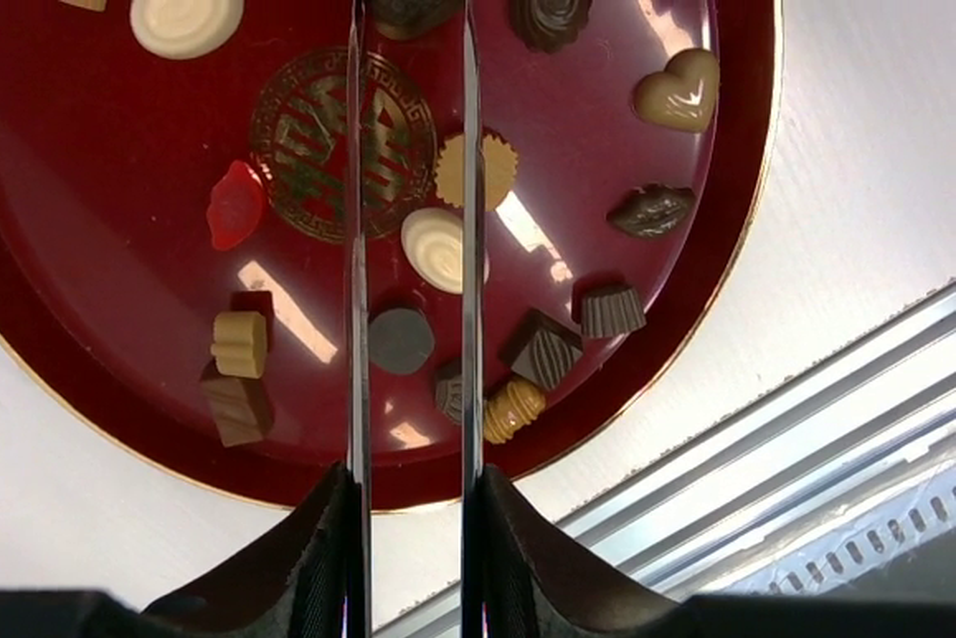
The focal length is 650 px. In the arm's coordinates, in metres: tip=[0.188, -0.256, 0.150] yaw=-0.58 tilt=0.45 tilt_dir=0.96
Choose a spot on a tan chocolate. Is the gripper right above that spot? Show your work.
Tan chocolate: pixel (676, 98)
Spot straight below the gripper: (413, 321)
Gap right in the image ≈ 0.094 m
Gap up in the image ≈ 0.082 m
Image right, in the arm's axes = (cos(yaw), sin(yaw)) = (cos(-0.58), sin(-0.58)) = (0.836, -0.548)
Image up, in the arm's axes = (-sin(yaw), cos(yaw)) = (0.548, 0.836)
Move = gap right × image right + gap up × image up = 0.094 × (0.836, -0.548) + 0.082 × (0.548, 0.836) = (0.124, 0.017) m
Target = tip + move = (0.188, -0.256) + (0.124, 0.017) = (0.312, -0.239) m
Distance to move = √(0.124² + 0.017²) = 0.125 m
Lined up (within 0.02 m)? 0.125 ≥ 0.02, so no
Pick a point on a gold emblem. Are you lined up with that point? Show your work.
Gold emblem: pixel (301, 111)
Spot straight below the gripper: (413, 321)
Gap right in the image ≈ -0.040 m
Gap up in the image ≈ 0.076 m
Image right, in the arm's axes = (cos(yaw), sin(yaw)) = (cos(-0.58), sin(-0.58)) = (0.836, -0.548)
Image up, in the arm's axes = (-sin(yaw), cos(yaw)) = (0.548, 0.836)
Move = gap right × image right + gap up × image up = -0.040 × (0.836, -0.548) + 0.076 × (0.548, 0.836) = (0.008, 0.085) m
Target = tip + move = (0.188, -0.256) + (0.008, 0.085) = (0.196, -0.171) m
Distance to move = √(0.008² + 0.085²) = 0.085 m
Lined up (within 0.02 m)? 0.085 ≥ 0.02, so no
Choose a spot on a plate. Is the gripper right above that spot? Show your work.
Plate: pixel (66, 152)
Spot straight below the gripper: (413, 321)
Gap right in the image ≈ -0.130 m
Gap up in the image ≈ 0.063 m
Image right, in the arm's axes = (cos(yaw), sin(yaw)) = (cos(-0.58), sin(-0.58)) = (0.836, -0.548)
Image up, in the arm's axes = (-sin(yaw), cos(yaw)) = (0.548, 0.836)
Move = gap right × image right + gap up × image up = -0.130 × (0.836, -0.548) + 0.063 × (0.548, 0.836) = (-0.074, 0.124) m
Target = tip + move = (0.188, -0.256) + (-0.074, 0.124) = (0.114, -0.132) m
Distance to move = √((-0.074)² + 0.124²) = 0.144 m
Lined up (within 0.02 m)? 0.144 ≥ 0.02, so no
